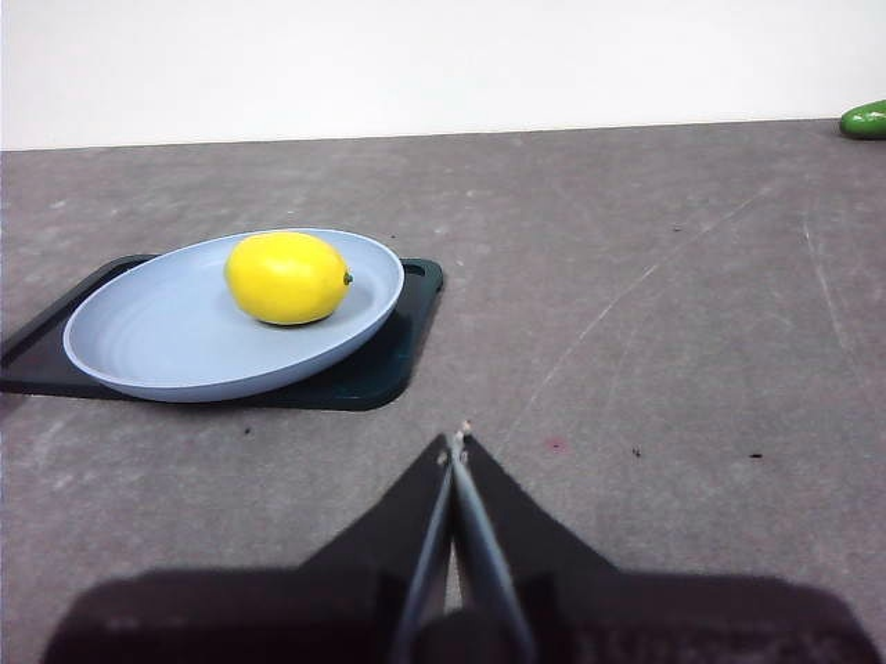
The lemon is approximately 7.3 cm in width.
